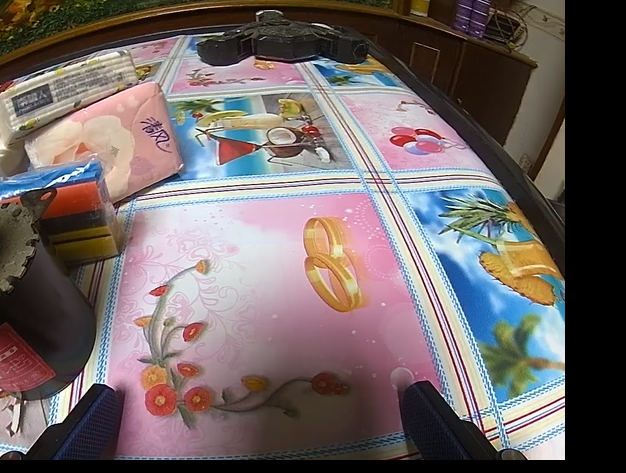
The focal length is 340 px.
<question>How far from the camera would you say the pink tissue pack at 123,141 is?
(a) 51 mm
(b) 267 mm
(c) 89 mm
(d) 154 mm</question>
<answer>(d) 154 mm</answer>
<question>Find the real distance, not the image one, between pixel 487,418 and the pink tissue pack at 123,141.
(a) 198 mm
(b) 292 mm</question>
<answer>(a) 198 mm</answer>
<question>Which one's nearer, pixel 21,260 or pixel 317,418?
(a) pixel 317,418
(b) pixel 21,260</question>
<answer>(b) pixel 21,260</answer>
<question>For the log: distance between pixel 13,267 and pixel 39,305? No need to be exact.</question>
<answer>16 mm</answer>
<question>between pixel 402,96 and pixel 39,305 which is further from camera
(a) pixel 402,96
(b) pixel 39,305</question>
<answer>(a) pixel 402,96</answer>
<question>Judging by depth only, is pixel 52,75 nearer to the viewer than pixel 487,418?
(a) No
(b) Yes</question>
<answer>(a) No</answer>
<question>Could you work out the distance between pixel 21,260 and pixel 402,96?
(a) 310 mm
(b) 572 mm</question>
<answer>(a) 310 mm</answer>
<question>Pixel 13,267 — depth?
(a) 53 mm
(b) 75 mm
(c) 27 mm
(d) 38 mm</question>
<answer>(b) 75 mm</answer>
